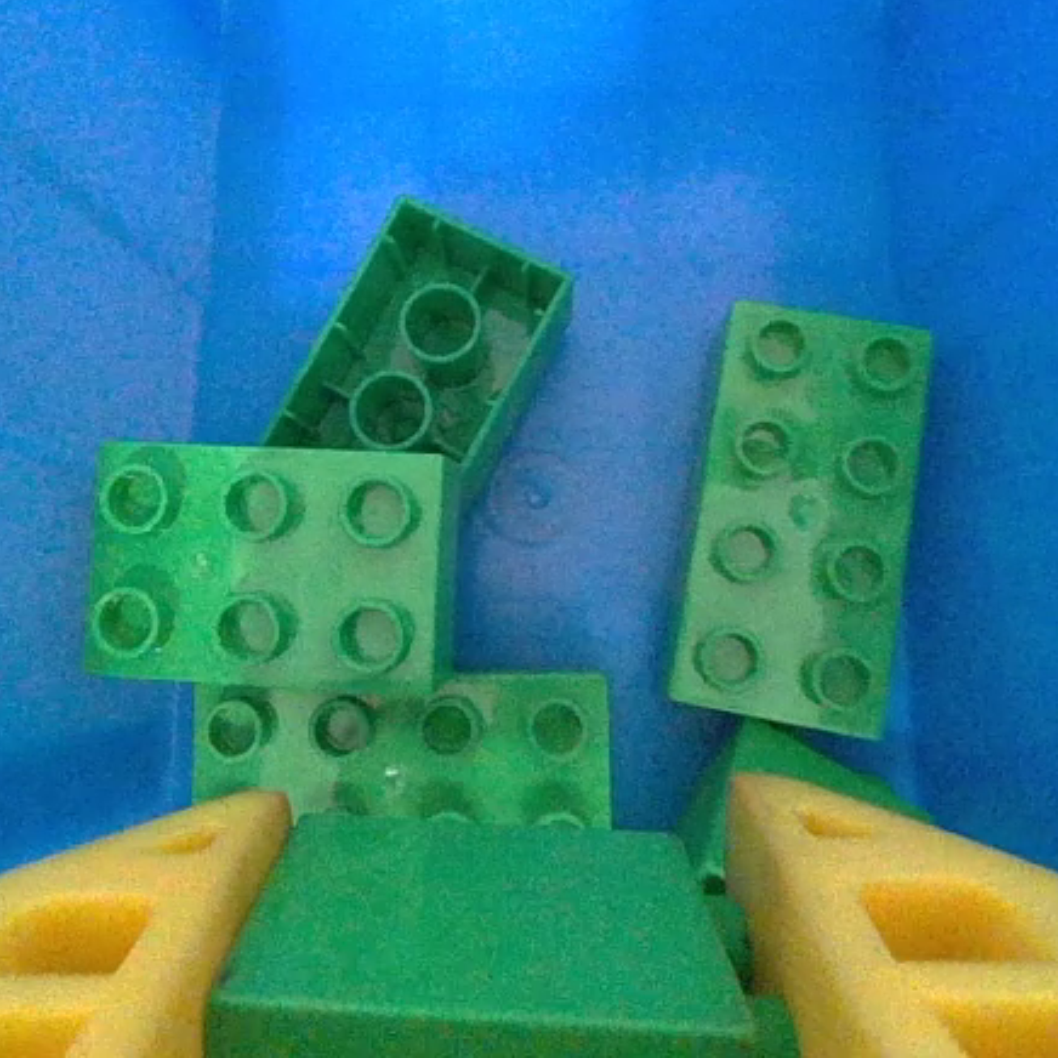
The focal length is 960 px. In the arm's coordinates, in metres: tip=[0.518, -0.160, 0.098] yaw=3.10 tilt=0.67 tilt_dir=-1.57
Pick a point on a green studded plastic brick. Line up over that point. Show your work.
Green studded plastic brick: pixel (479, 962)
Going straight down, the gripper lands at: (497, 839)
Gap right in the picture ≈ -0.001 m
Gap up in the picture ≈ -0.005 m
Picture right, in the arm's axes = (cos(yaw), sin(yaw)) = (cos(3.10), sin(3.10)) = (-0.999, 0.042)
Picture up, in the arm's axes = (-sin(yaw), cos(yaw)) = (-0.042, -0.999)
Move = gap right * picture right + gap up * picture up = -0.001 * (-0.999, 0.042) + (-0.005) * (-0.042, -0.999) = (0.001, 0.005) m
New position = tip + move = (0.518, -0.160) + (0.001, 0.005) = (0.519, -0.155) m
Distance to move = sqrt(0.001^2 + 0.005^2) = 0.005 m
Already lined up (within 0.02 m)? 0.005 < 0.02, so yes
